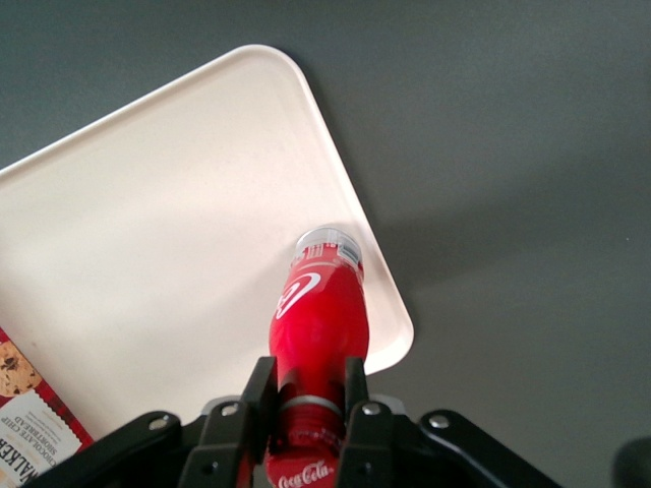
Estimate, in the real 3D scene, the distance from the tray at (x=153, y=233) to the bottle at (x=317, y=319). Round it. roughly 0.19 m
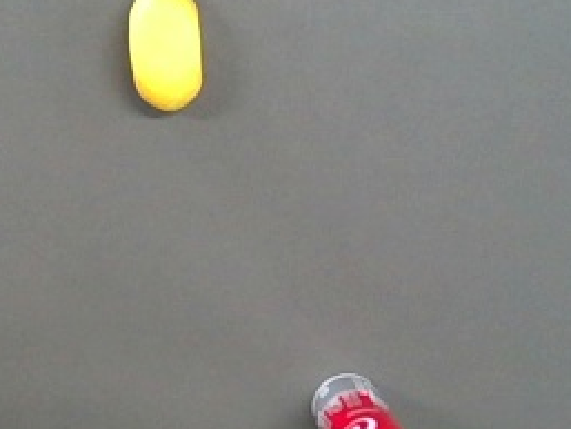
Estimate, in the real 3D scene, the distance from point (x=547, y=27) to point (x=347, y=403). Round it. roughly 0.30 m
